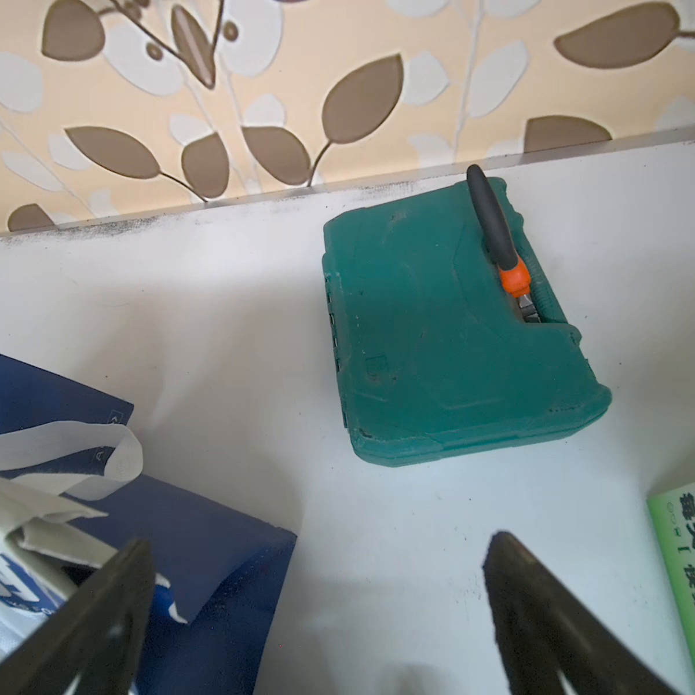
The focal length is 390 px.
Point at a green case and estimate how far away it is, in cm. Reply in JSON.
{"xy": [457, 380], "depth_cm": 29.8}
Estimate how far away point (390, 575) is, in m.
0.300
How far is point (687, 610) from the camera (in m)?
0.231
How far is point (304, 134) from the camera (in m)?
0.480
